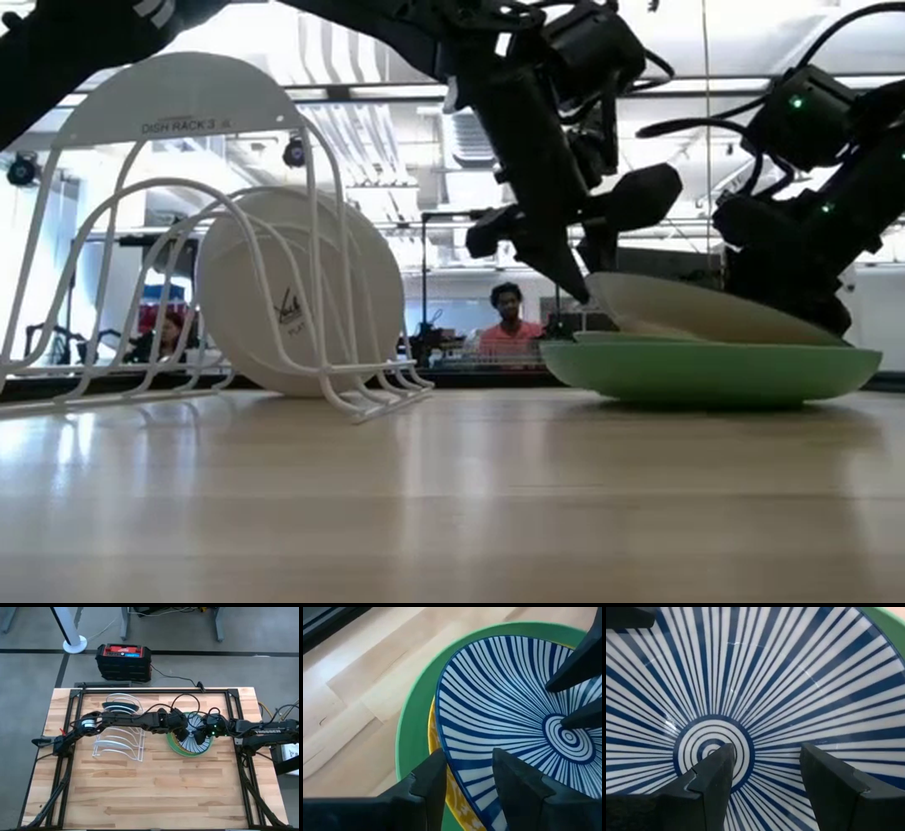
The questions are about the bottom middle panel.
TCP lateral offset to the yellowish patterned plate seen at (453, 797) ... Left by 1 cm.
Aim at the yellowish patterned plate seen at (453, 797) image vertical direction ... Down.
